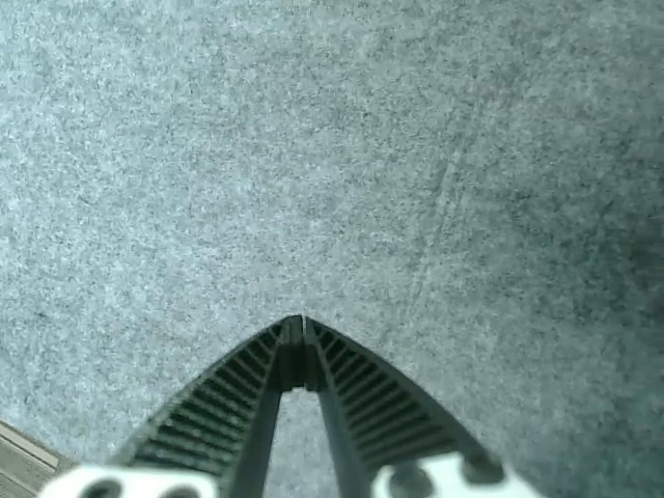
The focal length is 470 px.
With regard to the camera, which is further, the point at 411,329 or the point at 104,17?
the point at 104,17

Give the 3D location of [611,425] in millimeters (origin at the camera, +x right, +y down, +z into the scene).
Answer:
(137, 85, 228)

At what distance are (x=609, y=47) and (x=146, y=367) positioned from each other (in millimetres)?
312

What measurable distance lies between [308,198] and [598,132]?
153 millimetres

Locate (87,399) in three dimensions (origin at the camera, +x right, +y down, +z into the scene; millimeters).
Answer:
(-152, 94, 296)

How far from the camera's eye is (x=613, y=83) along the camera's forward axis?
23.5 centimetres

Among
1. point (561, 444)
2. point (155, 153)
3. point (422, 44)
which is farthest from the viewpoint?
point (155, 153)

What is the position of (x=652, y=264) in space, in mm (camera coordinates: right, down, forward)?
(156, 7, 228)

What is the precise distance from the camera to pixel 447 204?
0.824ft

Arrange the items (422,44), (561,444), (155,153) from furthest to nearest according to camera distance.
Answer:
(155,153) > (422,44) > (561,444)

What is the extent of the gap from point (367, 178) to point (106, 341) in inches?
7.56

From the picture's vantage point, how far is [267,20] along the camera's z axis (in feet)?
0.916

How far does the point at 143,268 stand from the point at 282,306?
9.4 cm

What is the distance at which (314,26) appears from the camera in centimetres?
27.2

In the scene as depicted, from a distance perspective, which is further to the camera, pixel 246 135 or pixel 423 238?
pixel 246 135

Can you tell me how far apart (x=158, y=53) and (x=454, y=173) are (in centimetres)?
19.9

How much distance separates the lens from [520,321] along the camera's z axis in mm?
240

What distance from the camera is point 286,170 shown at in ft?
0.896

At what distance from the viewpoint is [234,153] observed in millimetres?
281

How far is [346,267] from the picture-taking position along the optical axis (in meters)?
0.262

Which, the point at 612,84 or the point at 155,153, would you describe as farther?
the point at 155,153

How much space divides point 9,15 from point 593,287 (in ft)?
1.347

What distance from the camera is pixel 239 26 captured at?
284 millimetres
